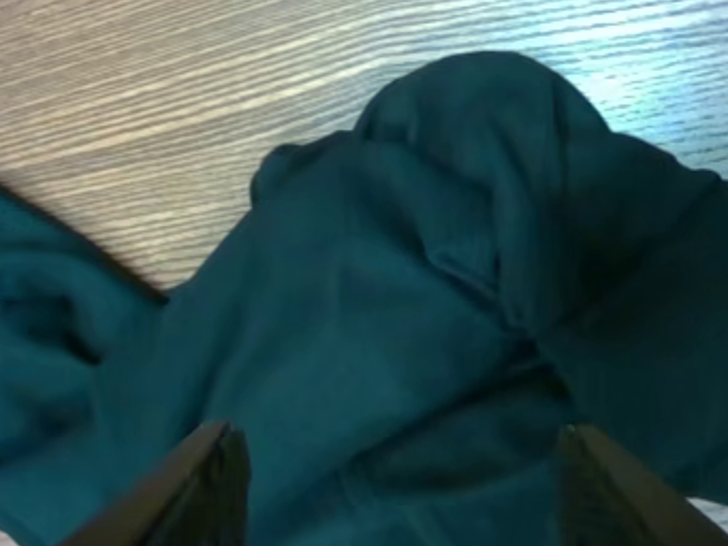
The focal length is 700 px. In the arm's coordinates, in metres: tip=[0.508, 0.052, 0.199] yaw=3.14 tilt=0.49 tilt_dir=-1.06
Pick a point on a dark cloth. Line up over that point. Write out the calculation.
Dark cloth: pixel (481, 282)
Where the gripper would land: (513, 294)
Error right in the picture ~ -0.012 m
Error up in the picture ~ 0.003 m
Picture right, in the arm's axes = (cos(yaw), sin(yaw)) = (cos(3.14), sin(3.14)) = (-1.000, 0.002)
Picture up, in the arm's axes = (-sin(yaw), cos(yaw)) = (-0.002, -1.000)
Move = error right * picture right + error up * picture up = -0.012 * (-1.000, 0.002) + 0.003 * (-0.002, -1.000) = (0.012, -0.003) m
New position = tip + move = (0.508, 0.052) + (0.012, -0.003) = (0.520, 0.049) m
Length of the move = sqrt(0.012**2 + (-0.003)**2) = 0.012 m
Lined up before the move (within 0.02 m)? 0.012 < 0.02, so yes
